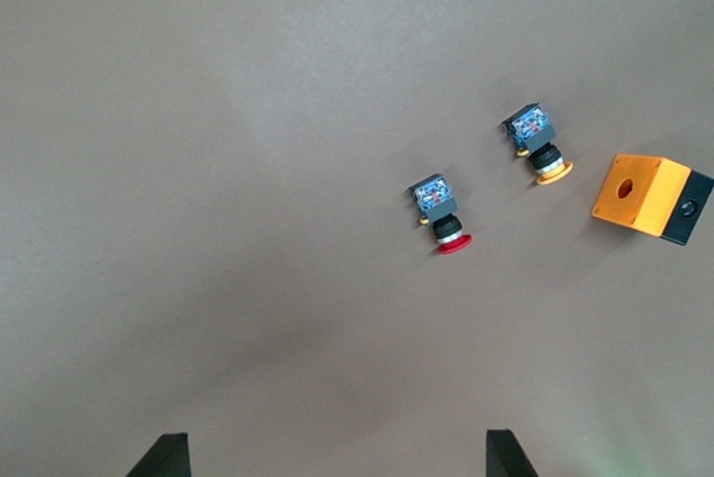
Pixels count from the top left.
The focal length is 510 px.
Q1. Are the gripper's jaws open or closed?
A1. Open

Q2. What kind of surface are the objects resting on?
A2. A plain grey-brown surface

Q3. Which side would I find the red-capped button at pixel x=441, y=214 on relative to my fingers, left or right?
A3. It's right for the red-capped button at pixel x=441, y=214.

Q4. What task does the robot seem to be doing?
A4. It may be about to pick up the button parts and put them together with the housing, though nothing is being held yet.

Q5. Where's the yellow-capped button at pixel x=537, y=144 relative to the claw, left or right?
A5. Should be right.

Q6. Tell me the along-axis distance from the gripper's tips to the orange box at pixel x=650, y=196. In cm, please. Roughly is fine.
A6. Estimated 33 centimetres.

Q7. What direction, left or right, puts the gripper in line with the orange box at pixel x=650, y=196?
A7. That's right.

